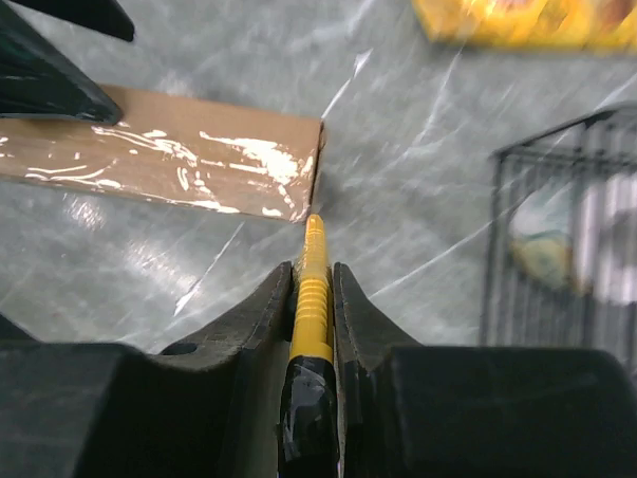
Determine the left-right offset of the white roll at (616, 244) from the fingertips. Give it in centimetres. No need to be exact. Answer: 23 centimeters to the right to line up with the white roll at (616, 244).
fingertips—the yellow chip bag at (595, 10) distance? Give it in centimetres. No need to be exact. Answer: 45 centimeters from the fingertips.
Forward distance along the gripper's axis, fingertips to the white roll at (616, 244)? Give it in centimetres. No need to be exact. Answer: 11 centimeters ahead.
